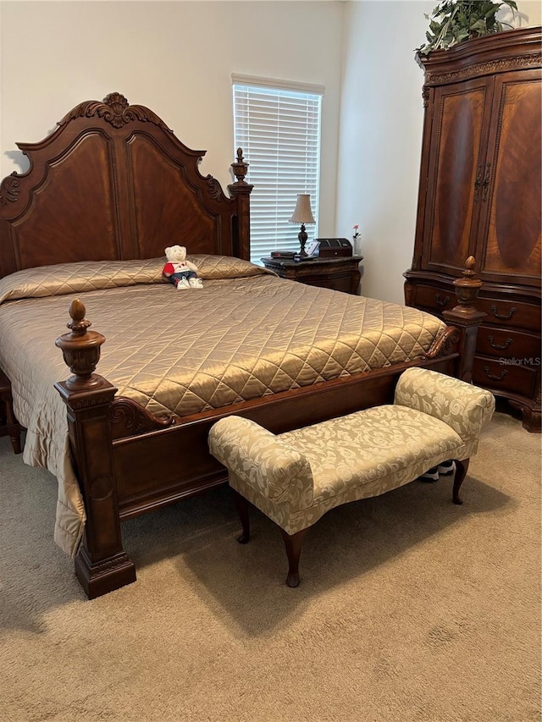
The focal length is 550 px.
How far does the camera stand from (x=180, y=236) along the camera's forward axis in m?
4.00

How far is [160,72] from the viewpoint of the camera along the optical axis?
3.77m

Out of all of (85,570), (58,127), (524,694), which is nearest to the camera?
(524,694)

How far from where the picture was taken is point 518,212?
125 inches

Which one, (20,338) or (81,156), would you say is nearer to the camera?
(20,338)

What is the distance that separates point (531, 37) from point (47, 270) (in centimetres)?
299

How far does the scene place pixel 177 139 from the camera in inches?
152

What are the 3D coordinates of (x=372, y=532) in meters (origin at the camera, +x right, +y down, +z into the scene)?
(0.41, 0.69, 2.19)

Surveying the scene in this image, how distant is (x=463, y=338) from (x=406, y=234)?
1.89 metres

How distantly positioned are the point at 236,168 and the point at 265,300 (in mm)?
1484

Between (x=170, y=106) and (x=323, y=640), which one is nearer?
(x=323, y=640)

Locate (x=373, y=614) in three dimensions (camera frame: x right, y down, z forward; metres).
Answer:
(0.33, 0.82, 1.76)

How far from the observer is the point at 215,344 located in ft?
7.17

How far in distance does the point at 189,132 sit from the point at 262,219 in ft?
3.03

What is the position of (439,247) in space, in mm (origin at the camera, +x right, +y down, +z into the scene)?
(1155, -776, 3734)

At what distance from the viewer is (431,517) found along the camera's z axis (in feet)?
7.53

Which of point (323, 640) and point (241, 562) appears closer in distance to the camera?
point (323, 640)

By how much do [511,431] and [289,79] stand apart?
126 inches

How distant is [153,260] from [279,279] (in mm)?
856

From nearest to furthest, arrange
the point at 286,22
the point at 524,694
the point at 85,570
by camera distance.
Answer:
the point at 524,694 < the point at 85,570 < the point at 286,22

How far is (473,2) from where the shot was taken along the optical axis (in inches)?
130

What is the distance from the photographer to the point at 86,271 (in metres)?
3.27

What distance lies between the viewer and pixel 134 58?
3.65 meters
